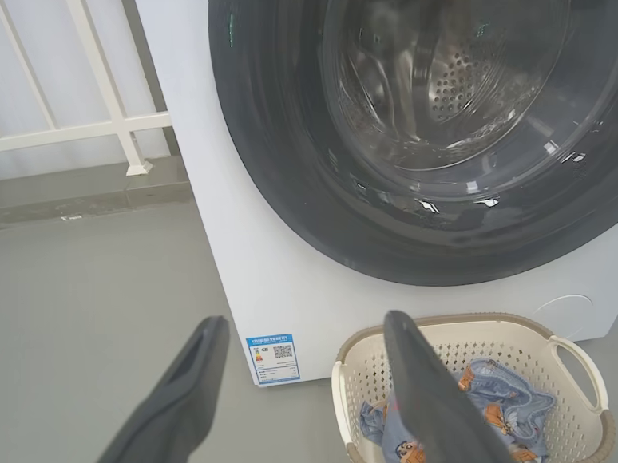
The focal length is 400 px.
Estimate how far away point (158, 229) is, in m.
1.038
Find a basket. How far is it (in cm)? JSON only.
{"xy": [500, 336], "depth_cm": 53.6}
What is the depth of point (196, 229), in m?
1.012
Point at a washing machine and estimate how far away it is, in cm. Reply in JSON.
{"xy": [440, 126], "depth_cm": 44.6}
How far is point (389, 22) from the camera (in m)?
0.378
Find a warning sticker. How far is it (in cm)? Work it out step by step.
Location: (273, 352)
Opposite edges: (251, 362), (294, 355)
Size in pixels = √((294 - 251)² + (362 - 355)²) = 44 px
Real size ≈ 6.3 cm
Distance from the camera = focal length · real size / size in pixels = 400 · 6.3 / 44 = 57.3 cm
